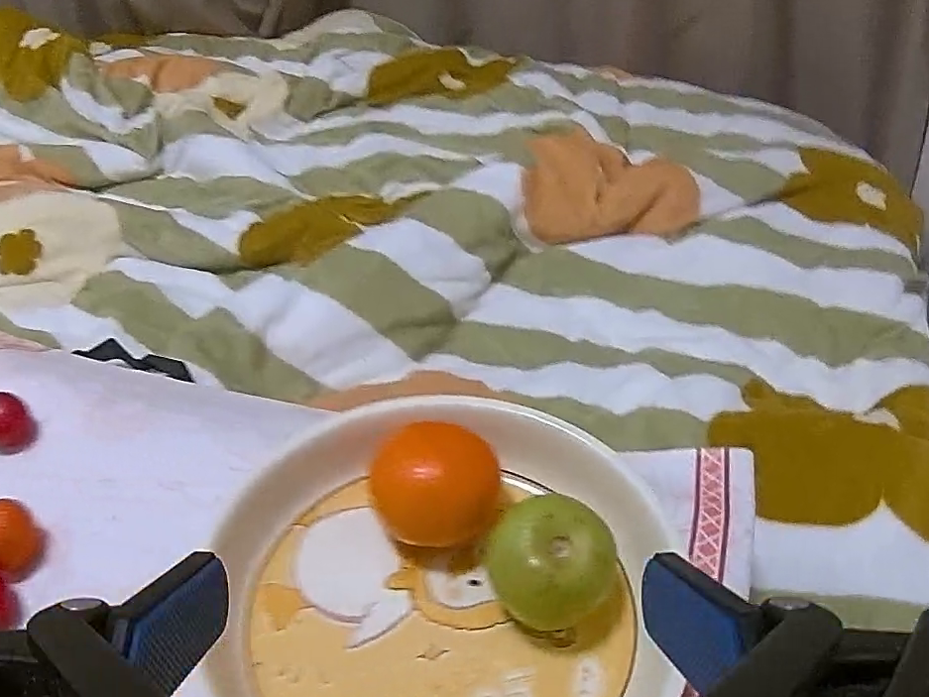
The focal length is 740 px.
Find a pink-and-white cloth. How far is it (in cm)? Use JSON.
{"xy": [143, 433], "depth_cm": 38.0}
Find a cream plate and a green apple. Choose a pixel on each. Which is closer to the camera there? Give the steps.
Cream plate: at (262, 513), depth ≈ 31.6 cm
Green apple: at (551, 559), depth ≈ 26.5 cm
Depths: 26.5 < 31.6
Answer: green apple
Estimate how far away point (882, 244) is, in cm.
76.0
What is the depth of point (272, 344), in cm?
65.3
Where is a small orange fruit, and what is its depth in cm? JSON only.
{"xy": [6, 534], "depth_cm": 30.5}
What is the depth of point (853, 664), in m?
0.078
